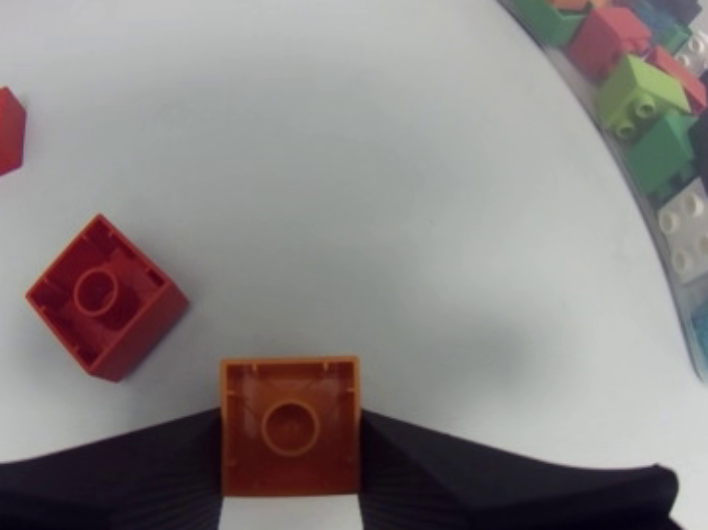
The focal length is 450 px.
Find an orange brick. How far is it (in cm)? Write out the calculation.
Position in the image: (286, 396)
Edges: (290, 358), (290, 495)
Apparent span = 495 − 358 = 137 px
Real span ≈ 3.0 cm
Distance from the camera = focal length × real span / apparent span = 450 × 3.0 / 137 = 9.9 cm
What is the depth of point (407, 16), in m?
0.165
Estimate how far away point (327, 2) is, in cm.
16.7
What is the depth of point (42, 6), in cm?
17.6
